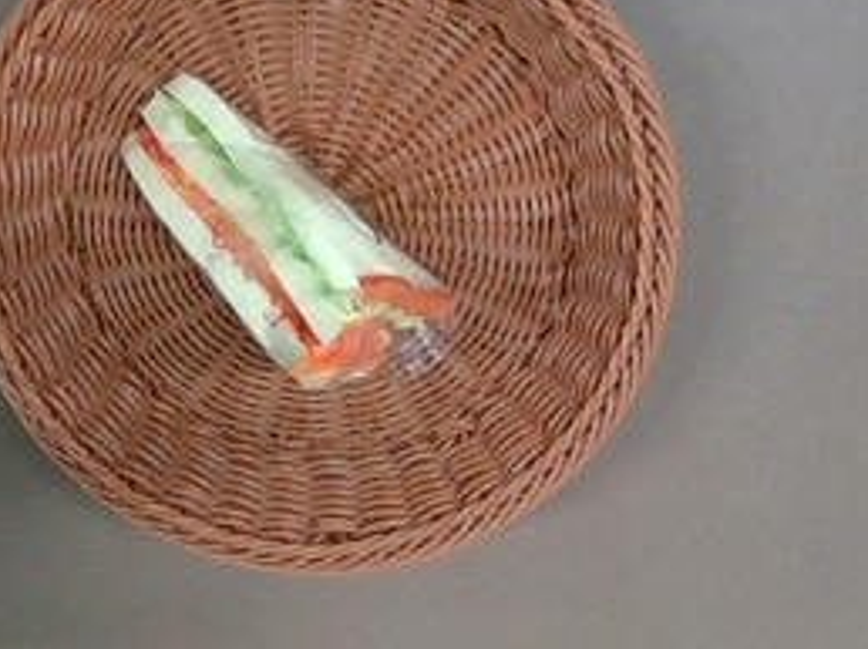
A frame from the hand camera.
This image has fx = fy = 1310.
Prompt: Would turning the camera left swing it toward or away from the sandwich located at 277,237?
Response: toward

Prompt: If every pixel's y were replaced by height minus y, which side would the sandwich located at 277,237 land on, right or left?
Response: left

